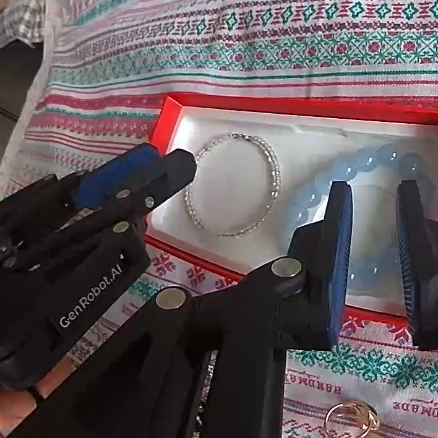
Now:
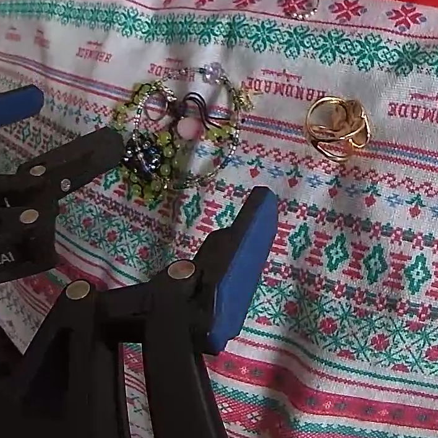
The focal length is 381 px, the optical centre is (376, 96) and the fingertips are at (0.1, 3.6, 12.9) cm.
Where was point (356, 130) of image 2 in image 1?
[367, 423]
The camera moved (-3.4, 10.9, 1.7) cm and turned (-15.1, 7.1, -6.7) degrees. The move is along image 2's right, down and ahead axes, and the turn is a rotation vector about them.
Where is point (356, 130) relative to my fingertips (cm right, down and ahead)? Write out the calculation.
Same point in image 1: (367, 423)
Lens distortion: too large to triangulate
Depth by eye ≈ 16.7 cm
Right of the camera = (x − centre x) × depth ÷ focal length = (356 − 376) × 16.7 ÷ 381 = -0.9 cm
Down from the camera = (y − centre y) × depth ÷ focal length = (130 − 96) × 16.7 ÷ 381 = 1.5 cm
From the fingertips = (right, down, depth) − fingertips = (-0.9, 1.5, 16.7) − (0.1, 3.6, 12.9) = (-1.0, -2.1, 3.8) cm
Is that point where the fingertips would close? no
